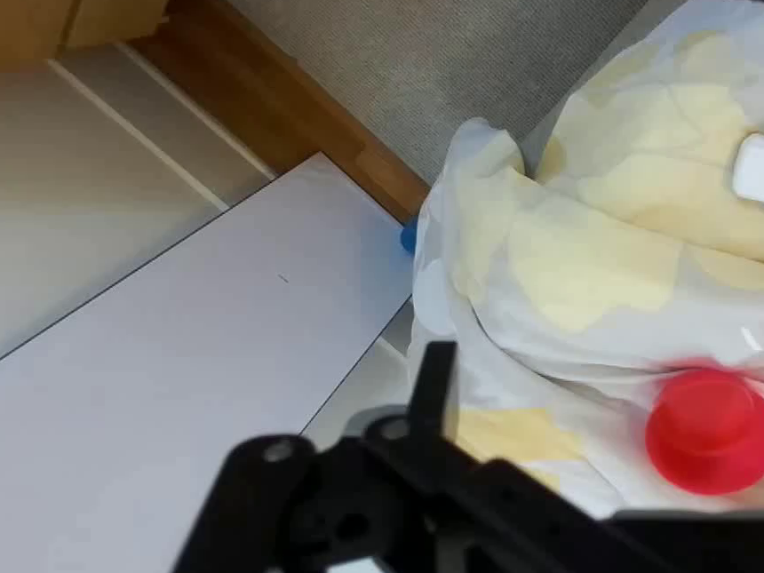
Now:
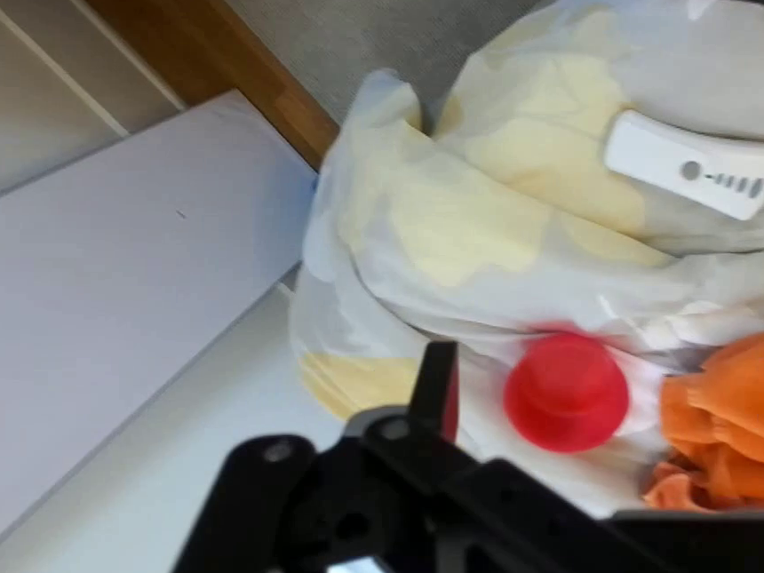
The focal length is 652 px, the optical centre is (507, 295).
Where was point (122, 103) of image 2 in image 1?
[219, 178]
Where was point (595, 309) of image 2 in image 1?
[737, 342]
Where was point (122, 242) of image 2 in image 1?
[233, 311]
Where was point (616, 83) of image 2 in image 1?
[740, 107]
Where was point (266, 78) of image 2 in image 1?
[347, 139]
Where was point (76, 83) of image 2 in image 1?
[178, 165]
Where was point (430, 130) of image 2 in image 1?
[533, 174]
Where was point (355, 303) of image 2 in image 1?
[479, 355]
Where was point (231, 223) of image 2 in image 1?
[328, 282]
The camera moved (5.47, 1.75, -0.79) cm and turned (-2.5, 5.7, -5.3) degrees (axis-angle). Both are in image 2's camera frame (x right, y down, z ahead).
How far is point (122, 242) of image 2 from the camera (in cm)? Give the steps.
Match in image 1: (233, 311)
Lens distortion: small
Corrected for the turn = (233, 311) rotated by (2.5, -5.7, 5.3) degrees = (154, 253)
Parallax in x = 154 - 122 = 32 px
Pixels from centre = 154 - 507 = -353 px
Depth = (focal length × move right - pixels from centre × move ahead) / parallax = (652 × 5.47 - (-353) × (-0.79)) / 32 = (3566.44 - 278.87) / 32 = 3287.57 / 32 = 102.7 cm
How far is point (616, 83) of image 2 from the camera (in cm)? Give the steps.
Match in image 1: (740, 107)
Lens distortion: small
Corrected for the turn = (740, 107) rotated by (2.5, -5.7, 5.3) degrees = (689, 101)
Parallax in x = 689 - 616 = 73 px
Pixels from centre = 689 - 507 = 182 px
Depth = (focal length × move right - pixels from centre × move ahead) / parallax = (652 × 5.47 - 182 × (-0.79)) / 73 = (3566.44 - (-143.78)) / 73 = 3710.22 / 73 = 50.8 cm
